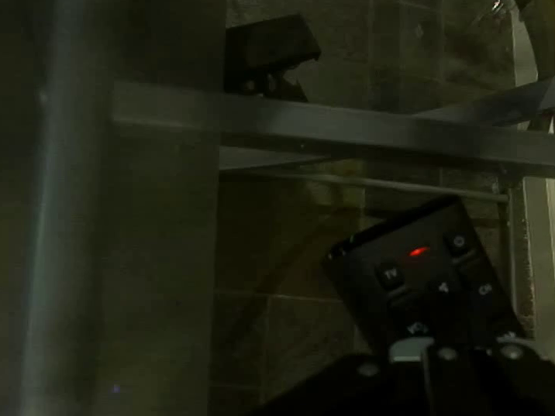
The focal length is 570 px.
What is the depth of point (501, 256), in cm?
105.5
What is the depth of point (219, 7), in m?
0.223
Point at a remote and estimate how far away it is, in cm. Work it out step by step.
Position in the image: (417, 266)
Endpoints: (357, 325), (489, 259)
Size in the image = sqrt((489 - 357)**2 + (325 - 259)**2) = 148 px
Real size ~ 4.8 cm
Depth = focal length * real size / size in the image = 570 * 4.8 / 148 = 18.5 cm
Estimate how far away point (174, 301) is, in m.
0.198
